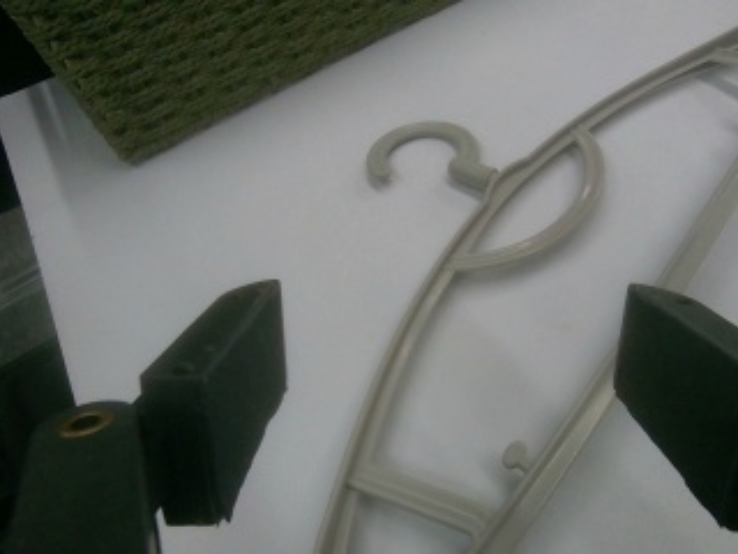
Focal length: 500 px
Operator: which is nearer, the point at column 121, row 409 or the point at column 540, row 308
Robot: point at column 121, row 409
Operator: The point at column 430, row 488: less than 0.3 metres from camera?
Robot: yes
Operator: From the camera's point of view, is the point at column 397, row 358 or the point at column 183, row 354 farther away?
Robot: point at column 397, row 358
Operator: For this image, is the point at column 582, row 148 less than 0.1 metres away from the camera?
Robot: no
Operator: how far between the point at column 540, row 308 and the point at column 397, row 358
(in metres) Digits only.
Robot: 0.068
